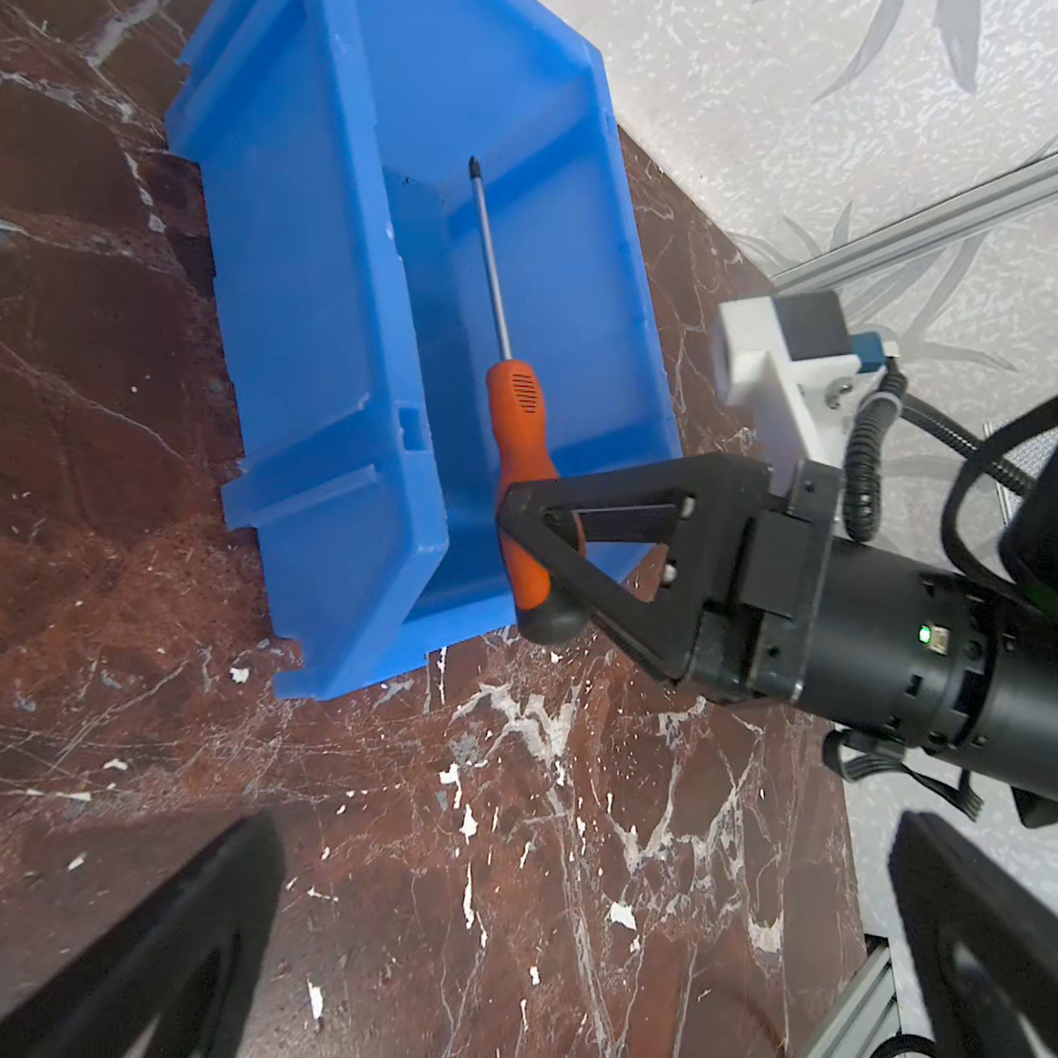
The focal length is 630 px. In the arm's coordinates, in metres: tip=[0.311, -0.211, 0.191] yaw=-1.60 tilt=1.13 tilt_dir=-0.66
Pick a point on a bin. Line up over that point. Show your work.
Bin: at (335, 252)
Going straight down, the gripper lands at: (134, 800)
Error right in the image ≈ -0.009 m (measured in the arm's xy plane; from this camera angle, the point appears right of the landing spot)
Error up in the image ≈ 0.142 m
Image right, in the arm's axes = (cos(yaw), sin(yaw)) = (cos(-1.60), sin(-1.60)) = (-0.029, -1.000)
Image up, in the arm's axes = (-sin(yaw), cos(yaw)) = (1.000, -0.029)
Move = error right * image right + error up * image up = -0.009 * (-0.029, -1.000) + 0.142 * (1.000, -0.029) = (0.142, 0.005) m
Goal = tip + move = (0.311, -0.211) + (0.142, 0.005) = (0.453, -0.206) m
Distance to move = sqrt(0.142^2 + 0.005^2) = 0.142 m
Lined up before moving (within 0.02 m)? 0.142 >= 0.02, so no
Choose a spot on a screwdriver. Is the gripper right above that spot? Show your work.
Screwdriver: at (547, 610)
Going straight down, the gripper lands at: (134, 800)
Error right in the image ≈ 0.077 m
Error up in the image ≈ 0.054 m
Image right, in the arm's axes = (cos(yaw), sin(yaw)) = (cos(-1.60), sin(-1.60)) = (-0.029, -1.000)
Image up, in the arm's axes = (-sin(yaw), cos(yaw)) = (1.000, -0.029)
Move = error right * image right + error up * image up = 0.077 * (-0.029, -1.000) + 0.054 * (1.000, -0.029) = (0.052, -0.079) m
Goal = tip + move = (0.311, -0.211) + (0.052, -0.079) = (0.363, -0.290) m
Distance to move = sqrt(0.052^2 + (-0.079)^2) = 0.095 m
Lined up (within 0.02 m)? 0.095 >= 0.02, so no
